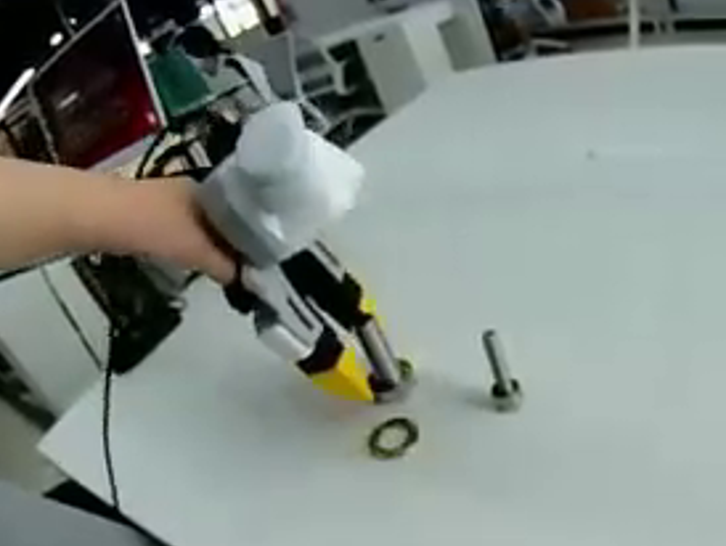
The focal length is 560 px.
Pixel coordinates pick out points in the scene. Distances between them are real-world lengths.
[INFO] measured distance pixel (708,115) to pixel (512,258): 0.404 m.
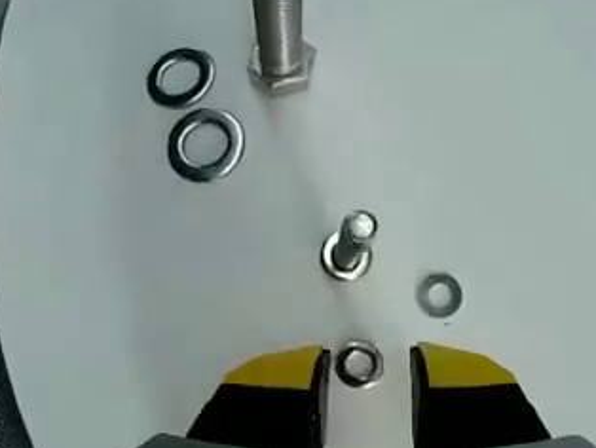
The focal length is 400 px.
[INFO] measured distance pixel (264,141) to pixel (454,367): 0.123 m.
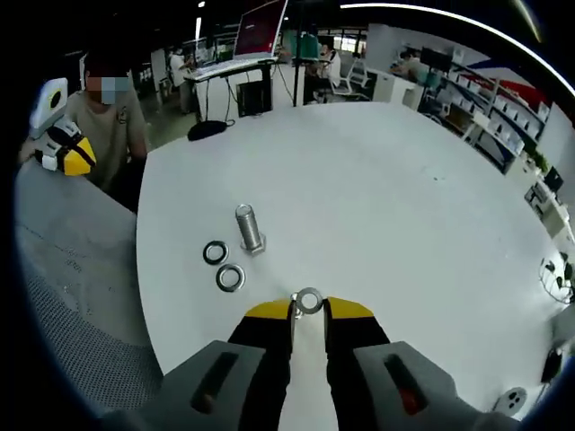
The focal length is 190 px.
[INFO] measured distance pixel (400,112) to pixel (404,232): 0.718 m.
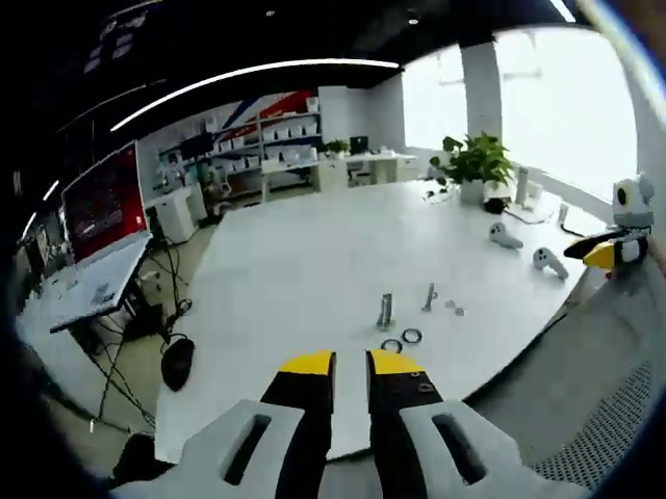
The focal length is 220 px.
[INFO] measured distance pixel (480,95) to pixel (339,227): 2.604 m.
